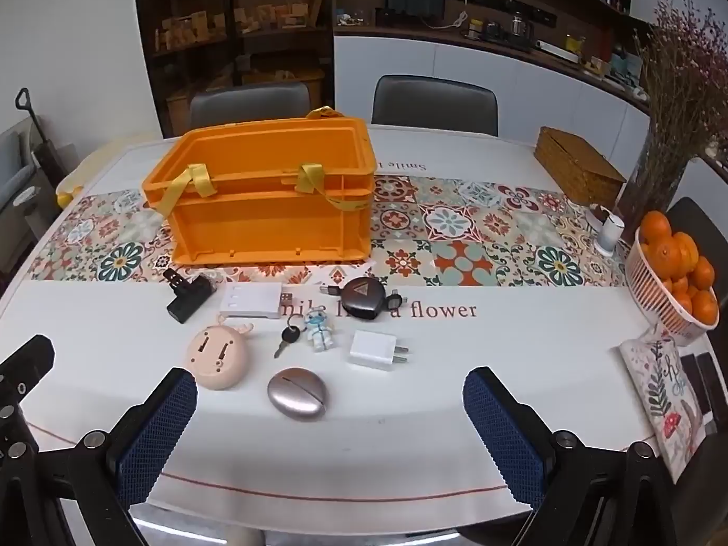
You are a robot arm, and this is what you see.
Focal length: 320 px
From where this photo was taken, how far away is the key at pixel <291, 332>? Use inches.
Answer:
15
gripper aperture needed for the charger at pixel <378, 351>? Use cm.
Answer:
4
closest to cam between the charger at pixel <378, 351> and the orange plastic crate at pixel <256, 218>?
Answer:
charger
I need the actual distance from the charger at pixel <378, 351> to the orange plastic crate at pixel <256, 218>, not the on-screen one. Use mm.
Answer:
223
